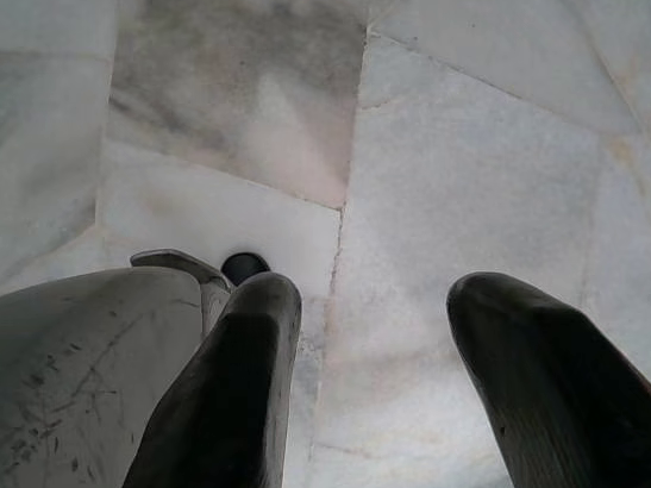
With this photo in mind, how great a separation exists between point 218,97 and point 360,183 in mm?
208

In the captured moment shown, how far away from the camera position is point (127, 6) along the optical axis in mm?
594

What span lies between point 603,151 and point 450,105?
213mm

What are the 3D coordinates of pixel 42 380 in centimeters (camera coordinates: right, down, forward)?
(-6.3, 3.1, 10.5)

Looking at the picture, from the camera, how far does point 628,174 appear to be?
649mm

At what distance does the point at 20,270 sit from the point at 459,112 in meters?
0.59

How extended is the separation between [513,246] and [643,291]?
0.19m

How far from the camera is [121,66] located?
0.59 metres

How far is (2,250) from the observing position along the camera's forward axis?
59.2 cm

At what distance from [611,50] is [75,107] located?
0.69m

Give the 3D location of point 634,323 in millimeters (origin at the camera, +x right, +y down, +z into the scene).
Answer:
(410, 105, 655)

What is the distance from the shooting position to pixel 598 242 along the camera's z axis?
25.50 inches

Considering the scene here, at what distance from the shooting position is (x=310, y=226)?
61.1cm

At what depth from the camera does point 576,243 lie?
0.65 meters

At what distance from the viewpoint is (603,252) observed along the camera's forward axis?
0.65 metres

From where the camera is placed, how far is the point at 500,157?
63.3 centimetres

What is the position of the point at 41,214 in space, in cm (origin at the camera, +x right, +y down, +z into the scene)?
(-35.9, -3.7, 59.3)

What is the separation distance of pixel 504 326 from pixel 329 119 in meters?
0.56
